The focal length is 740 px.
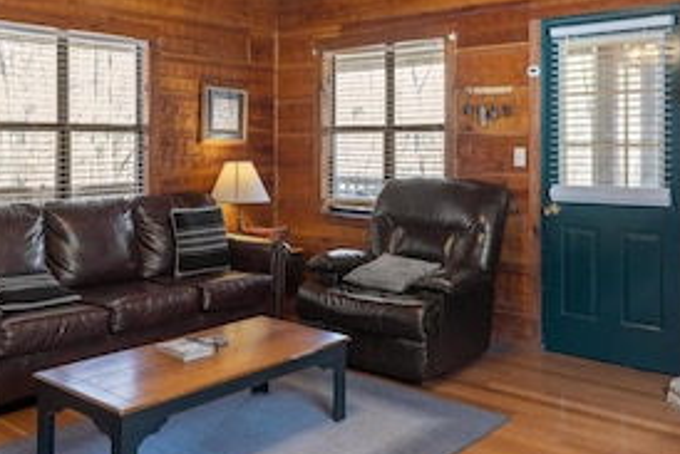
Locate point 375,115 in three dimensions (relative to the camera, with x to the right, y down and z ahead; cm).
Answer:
(27, -86, 548)

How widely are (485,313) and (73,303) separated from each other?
2.36 metres

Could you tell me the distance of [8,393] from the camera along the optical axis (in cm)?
361

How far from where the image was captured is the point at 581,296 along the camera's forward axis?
181 inches

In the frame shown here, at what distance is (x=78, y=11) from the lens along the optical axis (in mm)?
4728

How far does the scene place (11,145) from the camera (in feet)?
14.9

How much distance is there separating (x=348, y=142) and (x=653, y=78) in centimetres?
229

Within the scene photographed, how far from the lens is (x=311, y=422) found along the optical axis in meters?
3.58

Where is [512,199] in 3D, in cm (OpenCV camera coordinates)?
(113, -19, 481)

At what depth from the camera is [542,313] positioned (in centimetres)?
479

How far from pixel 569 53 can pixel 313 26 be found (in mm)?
2100

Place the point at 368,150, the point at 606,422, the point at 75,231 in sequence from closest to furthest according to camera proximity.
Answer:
the point at 606,422 < the point at 75,231 < the point at 368,150

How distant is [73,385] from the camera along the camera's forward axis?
2.89 metres

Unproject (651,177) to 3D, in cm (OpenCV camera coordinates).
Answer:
(183, -31, 431)

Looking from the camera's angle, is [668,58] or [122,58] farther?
[122,58]

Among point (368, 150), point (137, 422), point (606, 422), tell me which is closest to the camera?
point (137, 422)

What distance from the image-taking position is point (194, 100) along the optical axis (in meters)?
5.50

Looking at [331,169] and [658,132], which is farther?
[331,169]

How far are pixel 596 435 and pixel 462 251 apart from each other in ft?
4.64

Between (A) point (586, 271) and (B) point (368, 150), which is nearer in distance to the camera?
(A) point (586, 271)

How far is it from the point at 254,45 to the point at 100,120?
59.5 inches

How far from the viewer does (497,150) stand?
16.0 feet

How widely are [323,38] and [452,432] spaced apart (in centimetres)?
333
